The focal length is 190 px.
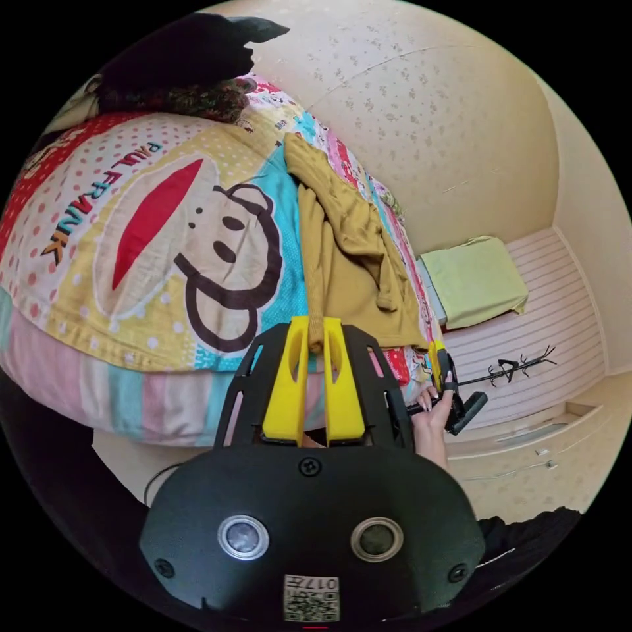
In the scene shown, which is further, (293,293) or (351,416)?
(293,293)

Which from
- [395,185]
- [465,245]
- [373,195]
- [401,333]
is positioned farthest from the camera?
[465,245]

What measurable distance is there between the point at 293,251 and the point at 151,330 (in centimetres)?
20.5

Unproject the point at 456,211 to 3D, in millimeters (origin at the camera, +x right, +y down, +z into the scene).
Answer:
(1708, -1364, 1654)

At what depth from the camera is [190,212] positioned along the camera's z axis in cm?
14.5

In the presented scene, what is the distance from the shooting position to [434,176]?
1317 millimetres

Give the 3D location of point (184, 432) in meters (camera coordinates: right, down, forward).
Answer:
(-0.123, 0.102, 0.127)

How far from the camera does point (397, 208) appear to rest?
150.1 centimetres

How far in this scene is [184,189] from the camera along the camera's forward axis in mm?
142

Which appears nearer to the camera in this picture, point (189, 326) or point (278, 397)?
point (278, 397)

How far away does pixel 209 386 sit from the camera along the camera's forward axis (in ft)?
0.451

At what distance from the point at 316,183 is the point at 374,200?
3.584 feet

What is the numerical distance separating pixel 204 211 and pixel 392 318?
0.439 m

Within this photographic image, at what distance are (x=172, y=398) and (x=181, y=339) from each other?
50 millimetres

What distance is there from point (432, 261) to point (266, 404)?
2946 millimetres

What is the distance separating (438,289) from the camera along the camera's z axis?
7.172ft

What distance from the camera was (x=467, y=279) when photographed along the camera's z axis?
1.968 meters

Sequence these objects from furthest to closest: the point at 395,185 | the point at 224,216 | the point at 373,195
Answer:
1. the point at 395,185
2. the point at 373,195
3. the point at 224,216

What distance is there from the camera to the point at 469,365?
7.053 feet

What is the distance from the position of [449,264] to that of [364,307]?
2.623m

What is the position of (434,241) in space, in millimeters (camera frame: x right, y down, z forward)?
(1634, -1131, 2164)

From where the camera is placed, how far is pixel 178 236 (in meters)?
0.132
